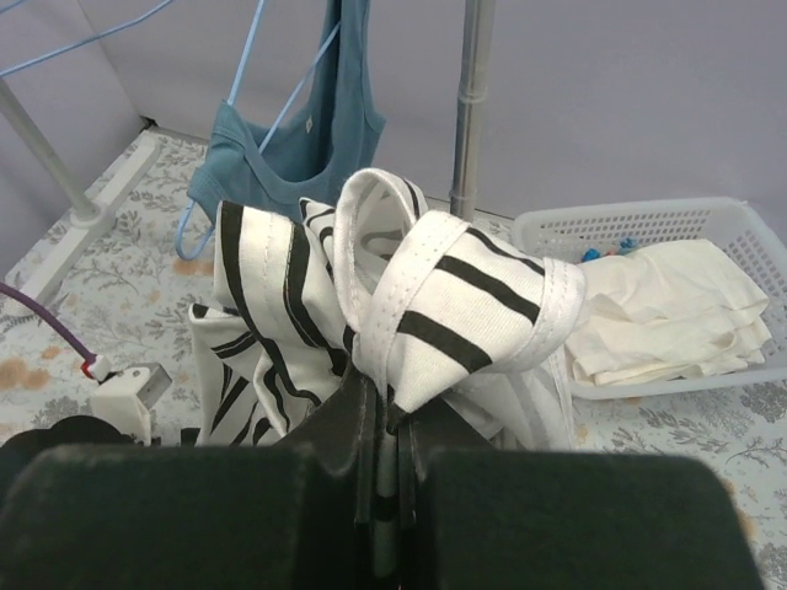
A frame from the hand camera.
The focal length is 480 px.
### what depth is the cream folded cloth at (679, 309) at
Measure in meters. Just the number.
0.627

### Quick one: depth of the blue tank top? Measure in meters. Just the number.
0.479

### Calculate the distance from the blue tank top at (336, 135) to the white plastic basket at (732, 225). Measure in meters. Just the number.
0.568

